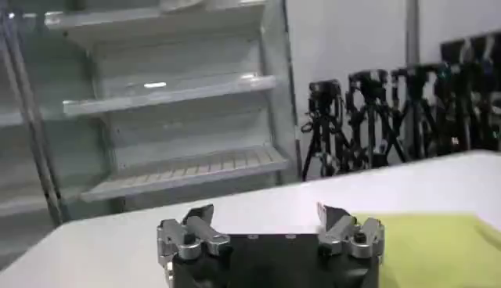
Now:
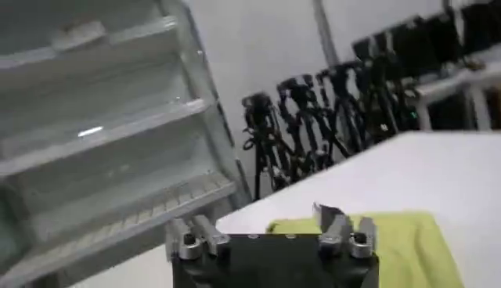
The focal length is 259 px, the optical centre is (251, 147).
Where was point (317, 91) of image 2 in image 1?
[388, 89]
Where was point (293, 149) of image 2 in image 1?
[349, 142]
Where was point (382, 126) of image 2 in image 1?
[453, 139]
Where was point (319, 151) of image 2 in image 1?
[376, 149]
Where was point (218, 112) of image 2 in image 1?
[288, 91]
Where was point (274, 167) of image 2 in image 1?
[327, 155]
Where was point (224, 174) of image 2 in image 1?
[277, 150]
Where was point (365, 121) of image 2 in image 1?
[434, 130]
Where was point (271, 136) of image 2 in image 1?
[331, 124]
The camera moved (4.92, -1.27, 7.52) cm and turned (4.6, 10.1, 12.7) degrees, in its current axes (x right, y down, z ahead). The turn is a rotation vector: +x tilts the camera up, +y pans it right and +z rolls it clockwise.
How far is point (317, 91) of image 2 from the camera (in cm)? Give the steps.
Match in image 1: (388, 89)
Lens distortion: small
Corrected for the turn = (388, 89) rotated by (-4.6, -10.1, -12.7) degrees = (320, 92)
Disparity in x = 320 - 317 = 3 px, too small to triangulate
Depth by eye: about 164.0 cm
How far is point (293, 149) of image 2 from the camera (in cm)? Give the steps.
Match in image 1: (349, 142)
Lens distortion: small
Corrected for the turn = (349, 142) rotated by (-4.6, -10.1, -12.7) degrees = (299, 147)
Disparity in x = 299 - 293 = 6 px, too small to triangulate
Depth by eye: about 136.4 cm
